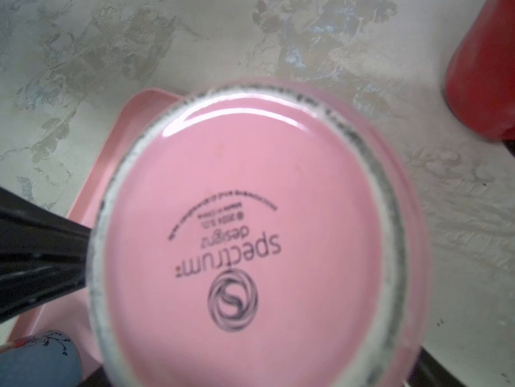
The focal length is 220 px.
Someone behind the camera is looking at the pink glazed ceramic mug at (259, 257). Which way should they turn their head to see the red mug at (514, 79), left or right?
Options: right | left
right
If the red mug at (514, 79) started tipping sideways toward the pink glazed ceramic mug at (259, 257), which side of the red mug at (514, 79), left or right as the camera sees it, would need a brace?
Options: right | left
left
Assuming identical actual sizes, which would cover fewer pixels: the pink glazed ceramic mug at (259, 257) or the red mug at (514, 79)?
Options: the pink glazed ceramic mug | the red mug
the red mug
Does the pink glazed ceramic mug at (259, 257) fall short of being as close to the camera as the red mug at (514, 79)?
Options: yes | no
no
